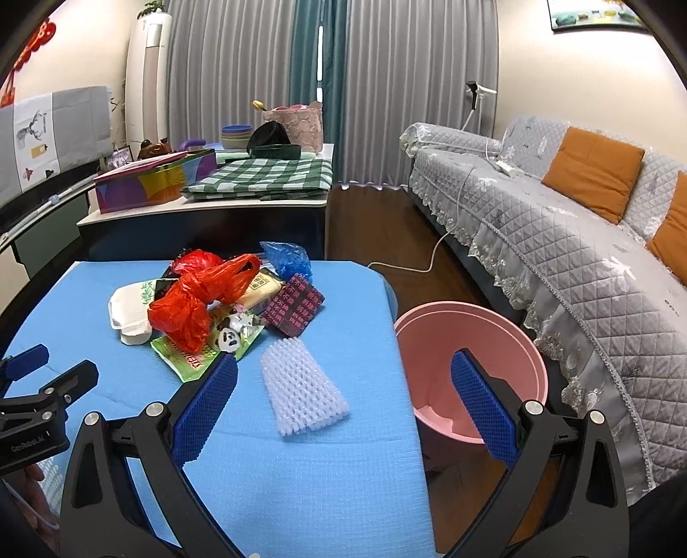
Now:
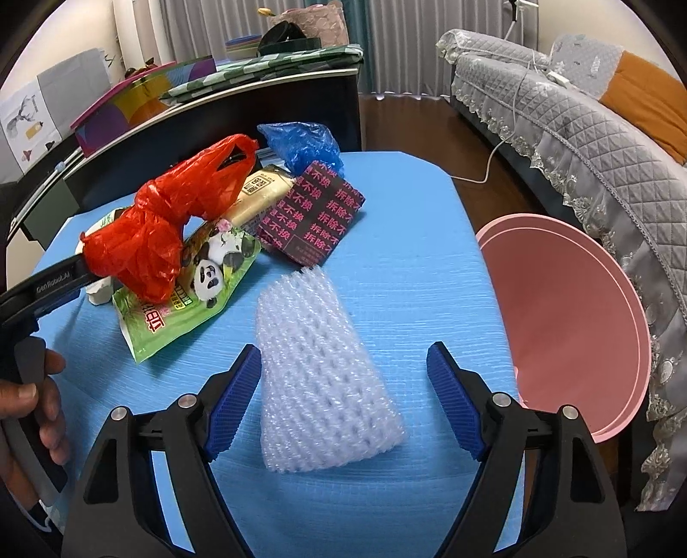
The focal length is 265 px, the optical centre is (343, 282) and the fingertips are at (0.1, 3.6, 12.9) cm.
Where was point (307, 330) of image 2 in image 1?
[292, 372]
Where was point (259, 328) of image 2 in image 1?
[265, 368]
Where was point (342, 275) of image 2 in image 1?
[310, 343]
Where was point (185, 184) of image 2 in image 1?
[218, 282]
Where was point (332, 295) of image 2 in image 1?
[305, 353]
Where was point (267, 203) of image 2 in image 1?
[265, 296]
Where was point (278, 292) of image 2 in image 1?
[274, 350]
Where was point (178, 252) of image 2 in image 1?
[209, 322]
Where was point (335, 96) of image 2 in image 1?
[310, 213]
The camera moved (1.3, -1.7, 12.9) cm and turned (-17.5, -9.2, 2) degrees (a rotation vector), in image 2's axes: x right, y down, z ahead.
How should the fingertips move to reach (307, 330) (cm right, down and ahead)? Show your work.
Match in image 1: (292, 372)
Lens distortion: too large to triangulate
Depth: about 12.7 cm
Right of the camera = (x - centre x) * depth / focal length = (307 - 343) * 12.7 / 265 = -1.7 cm
Down from the camera = (y - centre y) * depth / focal length = (330 - 282) * 12.7 / 265 = 2.3 cm
From the fingertips = (right, down, depth) - fingertips = (-1.7, 2.3, 12.7) - (0.1, 3.6, 12.9) = (-1.8, -1.3, -0.2) cm
Would closing now pinch that exact spot? maybe
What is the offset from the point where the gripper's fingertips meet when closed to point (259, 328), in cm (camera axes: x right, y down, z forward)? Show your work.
Match in image 1: (265, 368)
Lens distortion: small
Without the rotation = (265, 368) rotated by (17.5, 9.2, -2) degrees = (314, 284)
Shift in x = 314 - 259 = 55 px
Pixels from centre = 314 - 343 = -29 px
Depth = (focal length * move right - pixels from centre * move ahead) / shift = (265 * 1.3 - (-29) * 12.9) / 55 = (344.5 - (-374.1)) / 55 = 718.6 / 55 = 13.1 cm
Right of the camera: about -4.3 cm
Down from the camera: about 2.4 cm
From the fingertips = (right, down, depth) - fingertips = (-4.3, 2.4, 13.1) - (0.1, 3.6, 12.9) = (-4.4, -1.2, 0.2) cm
Would closing now pinch that exact spot? maybe
